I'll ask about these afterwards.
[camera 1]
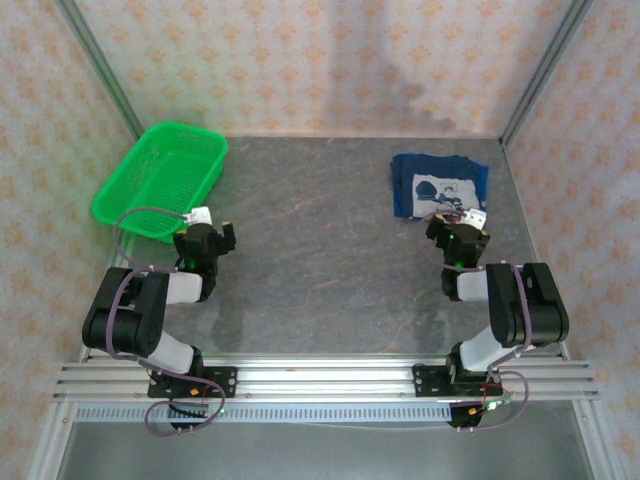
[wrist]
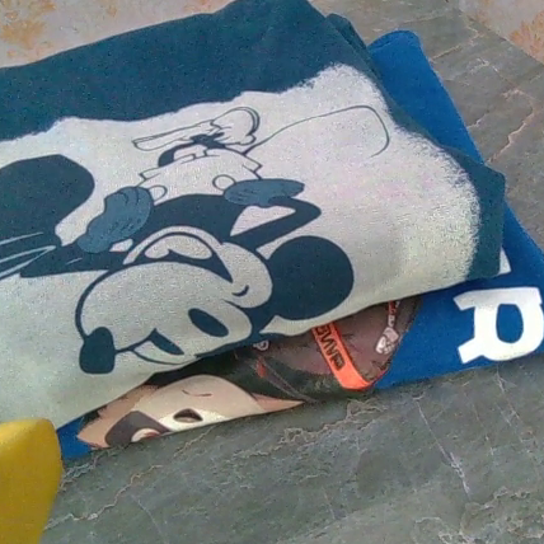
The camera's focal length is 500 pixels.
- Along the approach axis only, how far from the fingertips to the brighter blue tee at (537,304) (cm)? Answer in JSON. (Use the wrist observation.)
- {"result_cm": 6.9}
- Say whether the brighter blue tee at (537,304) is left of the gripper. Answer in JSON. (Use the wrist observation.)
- {"result": false}
